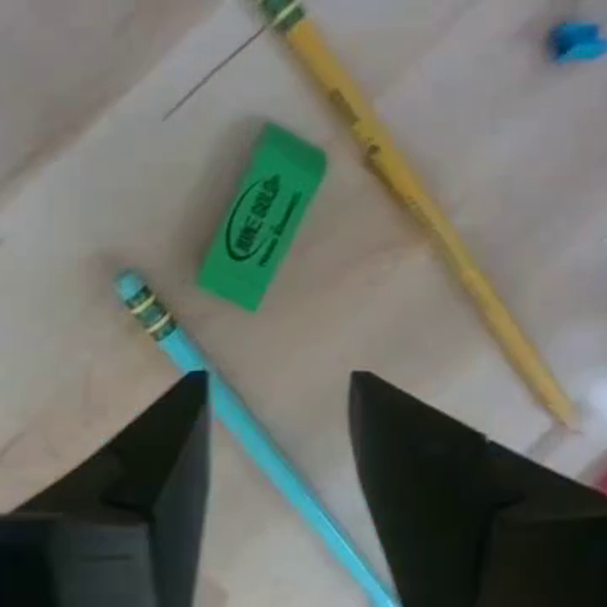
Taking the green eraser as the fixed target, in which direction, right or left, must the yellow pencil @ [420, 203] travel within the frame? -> Left.
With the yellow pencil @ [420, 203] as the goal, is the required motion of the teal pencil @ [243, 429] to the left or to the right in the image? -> Right.
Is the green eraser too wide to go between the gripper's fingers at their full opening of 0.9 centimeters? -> Yep.
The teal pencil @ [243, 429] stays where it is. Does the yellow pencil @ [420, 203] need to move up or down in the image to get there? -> Down.
